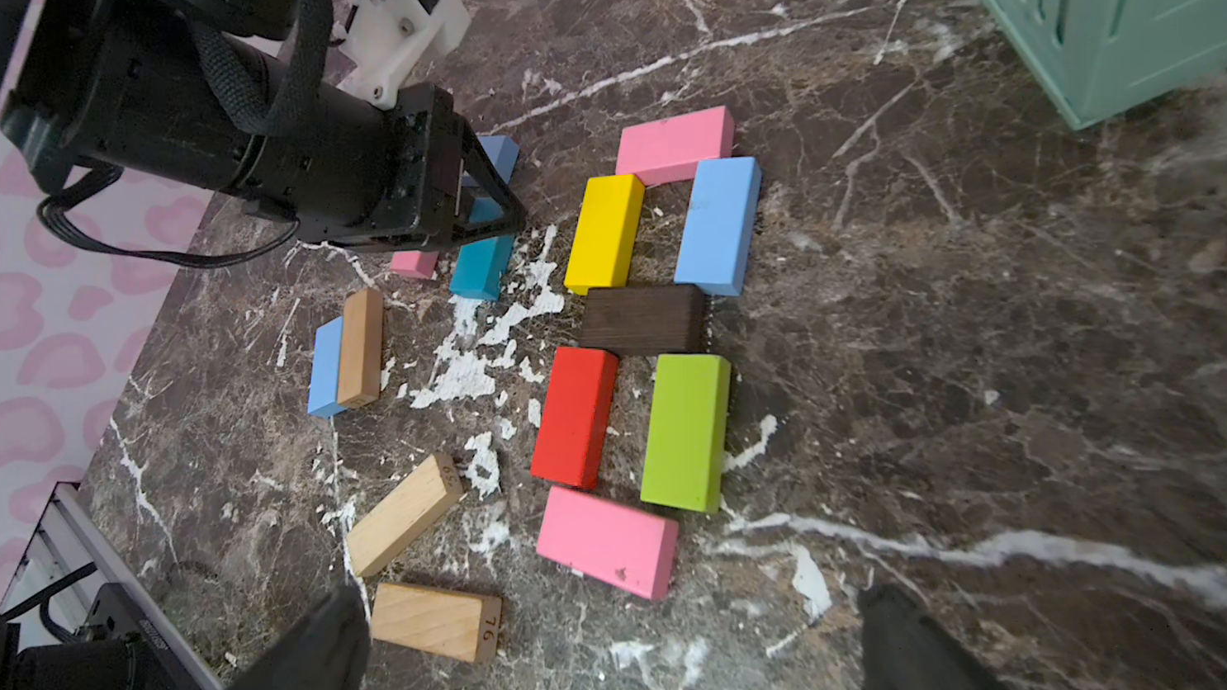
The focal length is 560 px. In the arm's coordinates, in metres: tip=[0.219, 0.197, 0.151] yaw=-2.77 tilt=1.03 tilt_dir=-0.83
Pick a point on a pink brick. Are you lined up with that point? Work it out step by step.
Pink brick: at (607, 539)
Where the gripper would land, going straight down: (809, 610)
Gap right in the image ≈ -0.076 m
Gap up in the image ≈ 0.024 m
Image right, in the arm's axes = (cos(yaw), sin(yaw)) = (cos(-2.77), sin(-2.77)) = (-0.932, -0.363)
Image up, in the arm's axes = (-sin(yaw), cos(yaw)) = (0.363, -0.932)
Move = gap right × image right + gap up × image up = -0.076 × (-0.932, -0.363) + 0.024 × (0.363, -0.932) = (0.080, 0.005) m
Goal = tip + move = (0.219, 0.197) + (0.080, 0.005) = (0.299, 0.202) m
Distance to move = √(0.080² + 0.005²) = 0.080 m
Lined up (within 0.02 m)? 0.080 ≥ 0.02, so no
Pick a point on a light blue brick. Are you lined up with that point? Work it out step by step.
Light blue brick: at (711, 264)
Where the gripper would land, going straight down: (809, 610)
Gap right in the image ≈ -0.019 m
Gap up in the image ≈ 0.131 m
Image right, in the arm's axes = (cos(yaw), sin(yaw)) = (cos(-2.77), sin(-2.77)) = (-0.932, -0.363)
Image up, in the arm's axes = (-sin(yaw), cos(yaw)) = (0.363, -0.932)
Move = gap right × image right + gap up × image up = -0.019 × (-0.932, -0.363) + 0.131 × (0.363, -0.932) = (0.065, -0.115) m
Goal = tip + move = (0.219, 0.197) + (0.065, -0.115) = (0.284, 0.082) m
Distance to move = √(0.065² + (-0.115)²) = 0.132 m
Lined up (within 0.02 m)? 0.132 ≥ 0.02, so no
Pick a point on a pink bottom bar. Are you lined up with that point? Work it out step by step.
Pink bottom bar: at (419, 267)
Where the gripper would land, going straight down: (809, 610)
Gap right in the image ≈ -0.220 m
Gap up in the image ≈ 0.188 m
Image right, in the arm's axes = (cos(yaw), sin(yaw)) = (cos(-2.77), sin(-2.77)) = (-0.932, -0.363)
Image up, in the arm's axes = (-sin(yaw), cos(yaw)) = (0.363, -0.932)
Move = gap right × image right + gap up × image up = -0.220 × (-0.932, -0.363) + 0.188 × (0.363, -0.932) = (0.273, -0.095) m
Goal = tip + move = (0.219, 0.197) + (0.273, -0.095) = (0.492, 0.102) m
Distance to move = √(0.273² + (-0.095)²) = 0.289 m
Lined up (within 0.02 m)? 0.289 ≥ 0.02, so no
